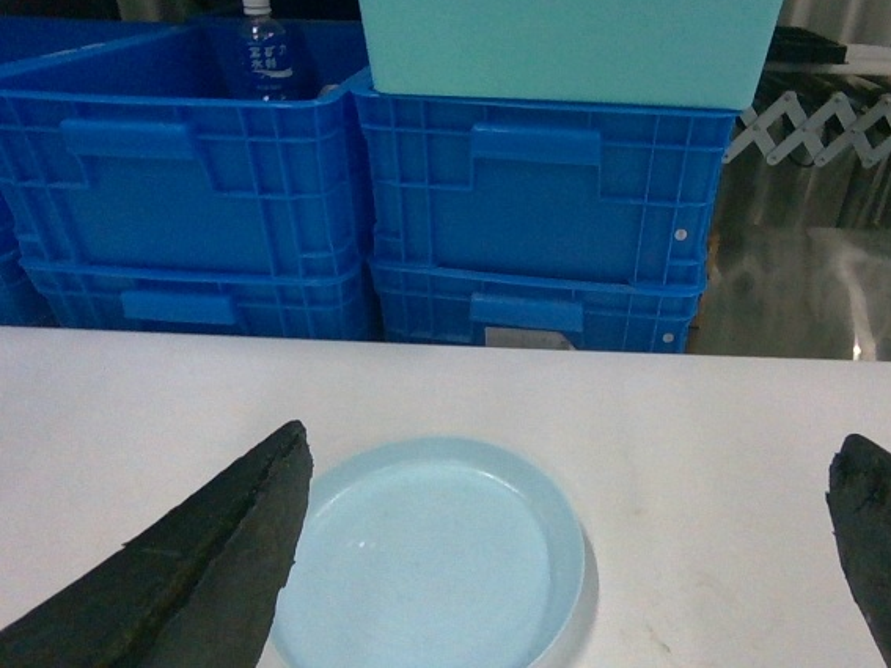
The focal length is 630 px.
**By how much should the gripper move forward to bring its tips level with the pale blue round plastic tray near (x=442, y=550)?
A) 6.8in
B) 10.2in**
A

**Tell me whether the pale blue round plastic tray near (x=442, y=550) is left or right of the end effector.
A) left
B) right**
A

